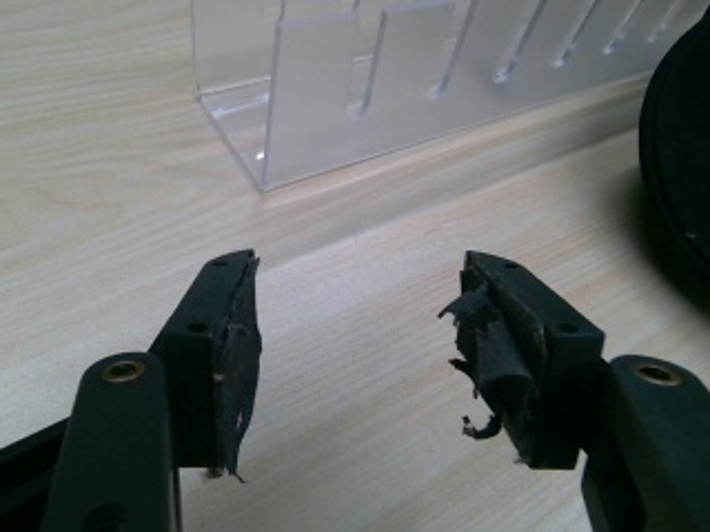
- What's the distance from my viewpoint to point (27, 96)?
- about 18.7 cm
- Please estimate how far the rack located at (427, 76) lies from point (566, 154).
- about 10.1 cm
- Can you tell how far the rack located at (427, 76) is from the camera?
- about 18.4 cm
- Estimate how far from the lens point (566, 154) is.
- about 24.7 cm
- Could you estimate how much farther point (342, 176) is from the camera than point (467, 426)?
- about 5.4 cm
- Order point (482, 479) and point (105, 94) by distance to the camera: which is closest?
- point (482, 479)
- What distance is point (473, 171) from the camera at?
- about 22.1 cm
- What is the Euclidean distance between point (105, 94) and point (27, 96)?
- about 3.0 cm
